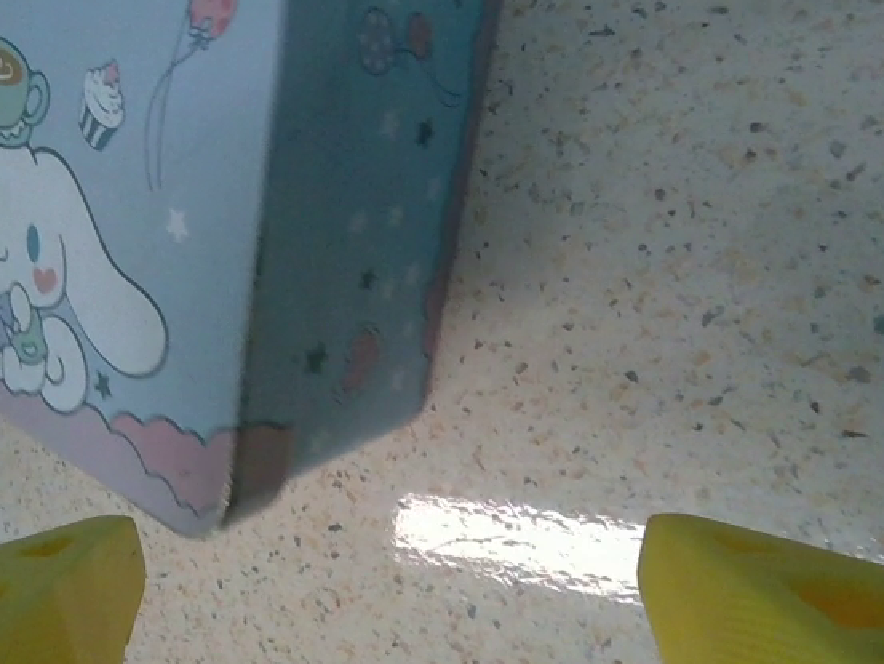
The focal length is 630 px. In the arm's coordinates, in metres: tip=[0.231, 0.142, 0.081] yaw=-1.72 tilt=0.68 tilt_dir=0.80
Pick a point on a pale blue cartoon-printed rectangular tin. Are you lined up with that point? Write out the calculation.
Pale blue cartoon-printed rectangular tin: pixel (170, 156)
Where the gripper would land, going straight down: (550, 433)
Error right in the picture ≈ -0.039 m
Error up in the picture ≈ 0.061 m
Picture right, in the arm's axes = (cos(yaw), sin(yaw)) = (cos(-1.72), sin(-1.72)) = (-0.149, -0.989)
Picture up, in the arm's axes = (-sin(yaw), cos(yaw)) = (0.989, -0.149)
Move = error right * picture right + error up * picture up = -0.039 * (-0.149, -0.989) + 0.061 * (0.989, -0.149) = (0.066, 0.029) m
Target = tip + move = (0.231, 0.142) + (0.066, 0.029) = (0.297, 0.171) m
Length of the move = sqrt(0.066^2 + 0.029^2) = 0.072 m
Lined up (within 0.02 m)? 0.072 >= 0.02, so no
